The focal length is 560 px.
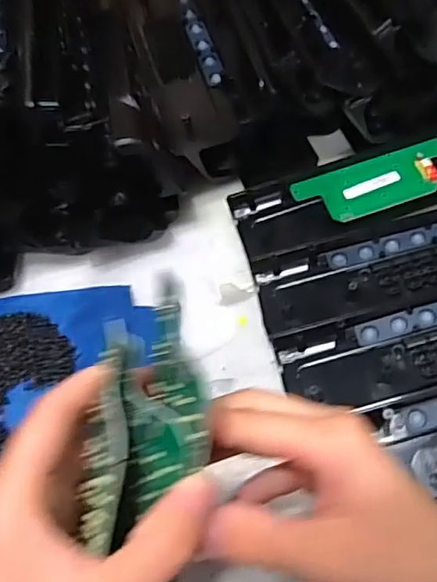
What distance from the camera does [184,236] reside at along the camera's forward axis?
19.01 inches

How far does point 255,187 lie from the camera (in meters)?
0.470

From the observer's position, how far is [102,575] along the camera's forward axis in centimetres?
21.0

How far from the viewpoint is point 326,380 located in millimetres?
384

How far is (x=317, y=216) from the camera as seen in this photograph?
1.484 ft

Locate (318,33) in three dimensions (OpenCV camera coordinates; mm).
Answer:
(87, -215, 446)

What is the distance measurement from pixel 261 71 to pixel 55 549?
351mm

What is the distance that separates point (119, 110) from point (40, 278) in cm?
15.4

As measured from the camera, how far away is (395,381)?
0.370 meters

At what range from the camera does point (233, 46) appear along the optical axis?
468 mm

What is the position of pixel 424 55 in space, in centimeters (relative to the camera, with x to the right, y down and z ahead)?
(16.0, -18.2, 39.6)

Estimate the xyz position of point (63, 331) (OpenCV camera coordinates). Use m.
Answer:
(-0.107, 0.027, 0.450)

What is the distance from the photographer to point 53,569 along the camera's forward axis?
211 mm

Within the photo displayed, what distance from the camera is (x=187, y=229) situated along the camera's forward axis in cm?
48.6

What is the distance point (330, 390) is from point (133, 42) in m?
0.338
